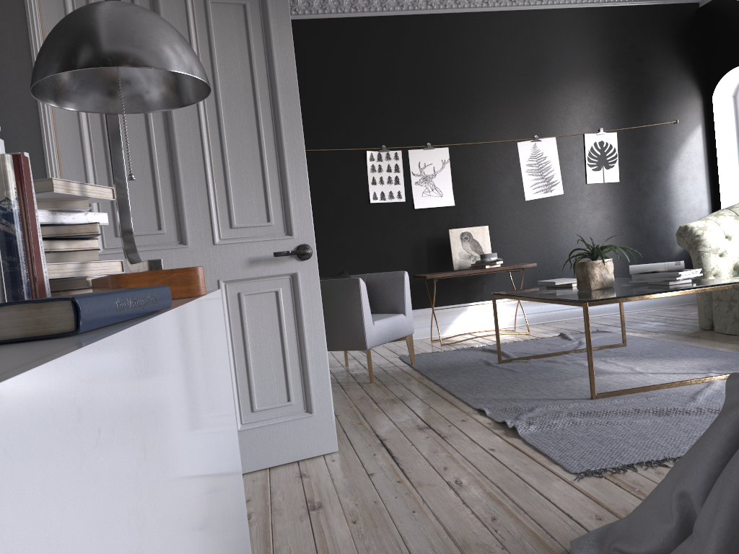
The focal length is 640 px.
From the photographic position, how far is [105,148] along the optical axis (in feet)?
8.89

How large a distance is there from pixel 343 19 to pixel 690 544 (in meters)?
6.40

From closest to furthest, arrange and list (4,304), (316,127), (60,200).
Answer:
1. (4,304)
2. (60,200)
3. (316,127)

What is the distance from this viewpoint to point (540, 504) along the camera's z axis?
2.25m

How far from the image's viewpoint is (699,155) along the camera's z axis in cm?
758

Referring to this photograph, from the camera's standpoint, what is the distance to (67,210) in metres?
1.41

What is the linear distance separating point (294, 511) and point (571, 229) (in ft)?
18.9

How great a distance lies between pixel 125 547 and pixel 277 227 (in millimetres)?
2669

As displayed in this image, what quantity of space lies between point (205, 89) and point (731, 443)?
147cm

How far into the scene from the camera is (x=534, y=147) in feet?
23.7

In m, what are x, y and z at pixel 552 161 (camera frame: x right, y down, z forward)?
(2.08, -1.45, 7.26)

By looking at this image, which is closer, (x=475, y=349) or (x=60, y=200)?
(x=60, y=200)

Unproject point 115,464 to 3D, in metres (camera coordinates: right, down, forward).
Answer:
(-0.16, 0.11, 0.41)

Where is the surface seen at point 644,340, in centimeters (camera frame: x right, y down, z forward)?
(230, 43, 535)

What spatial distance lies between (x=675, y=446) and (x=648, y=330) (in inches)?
138

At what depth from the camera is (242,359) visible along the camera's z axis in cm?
295

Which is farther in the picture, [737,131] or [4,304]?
[737,131]

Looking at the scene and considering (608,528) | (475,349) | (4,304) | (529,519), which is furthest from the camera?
(475,349)

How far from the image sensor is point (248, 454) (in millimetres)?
2942

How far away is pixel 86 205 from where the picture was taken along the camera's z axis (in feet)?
4.66

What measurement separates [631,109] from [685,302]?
235 centimetres

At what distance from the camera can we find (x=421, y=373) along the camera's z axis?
16.3ft

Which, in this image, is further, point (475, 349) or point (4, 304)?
point (475, 349)
